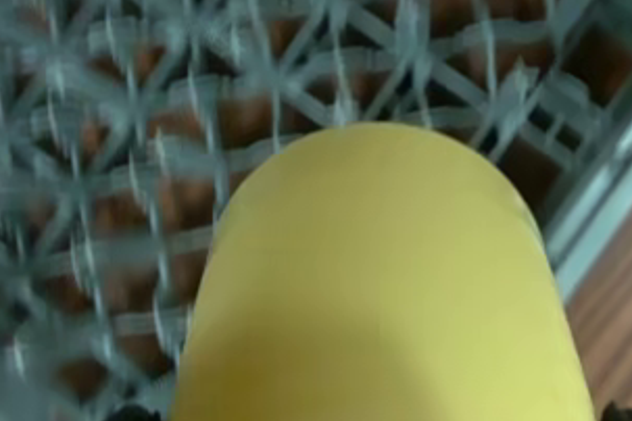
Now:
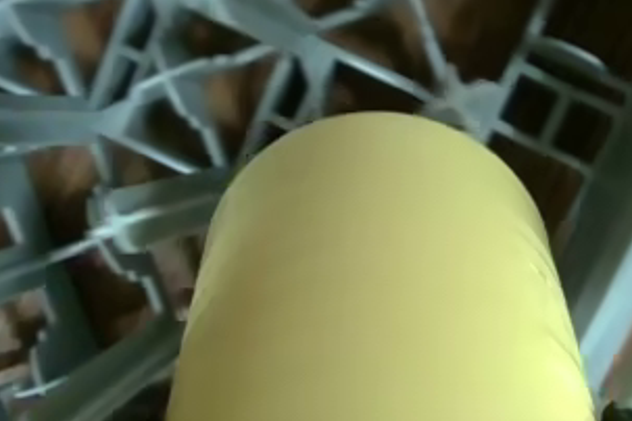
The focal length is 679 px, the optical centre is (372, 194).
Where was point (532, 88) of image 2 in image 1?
[541, 114]
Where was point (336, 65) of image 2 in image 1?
[432, 74]
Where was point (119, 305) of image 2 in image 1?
hidden
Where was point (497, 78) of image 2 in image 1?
[524, 99]
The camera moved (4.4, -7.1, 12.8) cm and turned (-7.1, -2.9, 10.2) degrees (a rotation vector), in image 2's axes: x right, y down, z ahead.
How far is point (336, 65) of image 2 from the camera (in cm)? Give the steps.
Match in image 1: (432, 74)
Lens distortion: small
Without the rotation = (432, 74) rotated by (7.1, 2.9, -10.2) degrees = (438, -28)
Parallax in x = 438 - 336 = 102 px
Pixels from centre = 438 - 372 = 66 px
Depth = (focal length · move right - pixels from centre · move ahead) / parallax = (679 · 4.4 - 66 · 12.8) / 102 = (2987.6 - 844.8) / 102 = 2142.8 / 102 = 21.0 cm
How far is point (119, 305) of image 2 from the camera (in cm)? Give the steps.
Match in image 1: hidden, so can't triangulate
Depth by eye ≈ 23.9 cm
